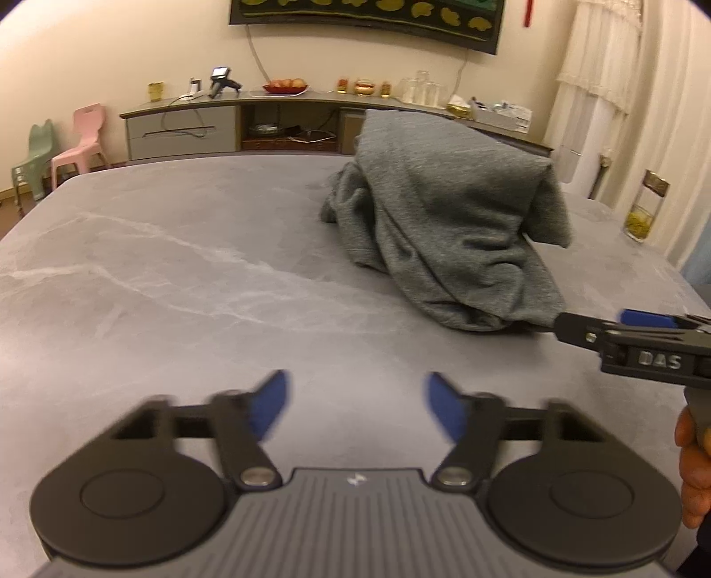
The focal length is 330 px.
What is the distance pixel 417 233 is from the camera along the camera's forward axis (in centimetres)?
23.3

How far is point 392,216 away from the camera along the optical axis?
0.802 ft

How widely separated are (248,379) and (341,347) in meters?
0.07

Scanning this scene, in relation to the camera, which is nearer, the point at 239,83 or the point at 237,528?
the point at 237,528

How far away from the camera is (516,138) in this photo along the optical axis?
57.40 inches

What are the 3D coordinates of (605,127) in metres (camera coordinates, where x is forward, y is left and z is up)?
(1.287, -1.424, 1.012)

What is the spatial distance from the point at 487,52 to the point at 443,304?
6.169 feet

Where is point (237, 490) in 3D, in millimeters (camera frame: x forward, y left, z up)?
(59, 26, -40)

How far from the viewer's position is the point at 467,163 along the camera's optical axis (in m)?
0.20

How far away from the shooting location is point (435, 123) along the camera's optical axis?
0.812 feet

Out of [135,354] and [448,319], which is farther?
[448,319]

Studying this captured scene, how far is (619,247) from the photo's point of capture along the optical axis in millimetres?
434

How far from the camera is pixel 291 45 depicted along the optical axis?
4.352ft

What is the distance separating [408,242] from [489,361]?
0.11 meters

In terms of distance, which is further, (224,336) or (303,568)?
(224,336)

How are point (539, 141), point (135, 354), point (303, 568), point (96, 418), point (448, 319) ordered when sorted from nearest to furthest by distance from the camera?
point (303, 568)
point (96, 418)
point (135, 354)
point (448, 319)
point (539, 141)

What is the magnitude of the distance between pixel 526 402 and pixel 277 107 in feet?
5.75

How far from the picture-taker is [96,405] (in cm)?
15.5

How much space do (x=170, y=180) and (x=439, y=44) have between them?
173.6cm

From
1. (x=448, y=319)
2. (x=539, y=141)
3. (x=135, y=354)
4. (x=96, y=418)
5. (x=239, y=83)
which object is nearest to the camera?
(x=96, y=418)

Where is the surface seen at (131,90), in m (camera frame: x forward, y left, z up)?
(1.283, 1.325, 1.255)

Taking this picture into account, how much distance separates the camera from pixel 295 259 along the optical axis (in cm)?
29.4

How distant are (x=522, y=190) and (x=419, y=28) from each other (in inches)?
67.96
